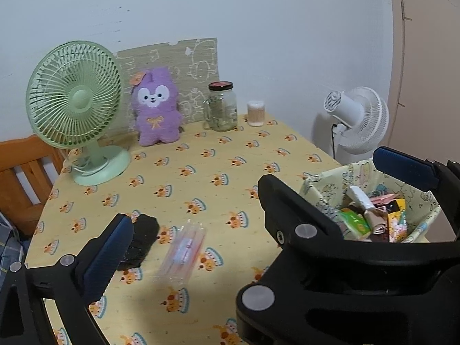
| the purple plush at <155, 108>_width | 12.0 centimetres |
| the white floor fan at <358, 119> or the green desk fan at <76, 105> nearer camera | the green desk fan |
